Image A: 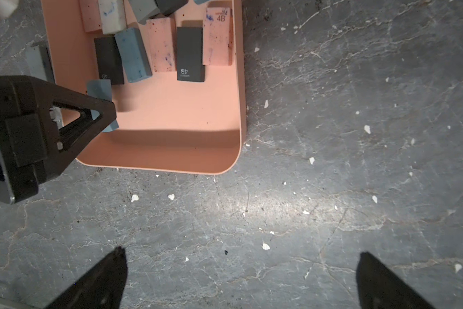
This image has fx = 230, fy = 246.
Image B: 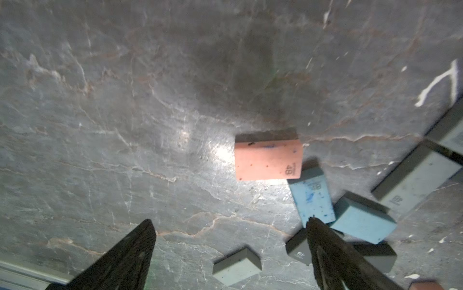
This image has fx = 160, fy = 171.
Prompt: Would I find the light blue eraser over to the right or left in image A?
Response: left

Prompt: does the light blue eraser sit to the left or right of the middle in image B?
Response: right

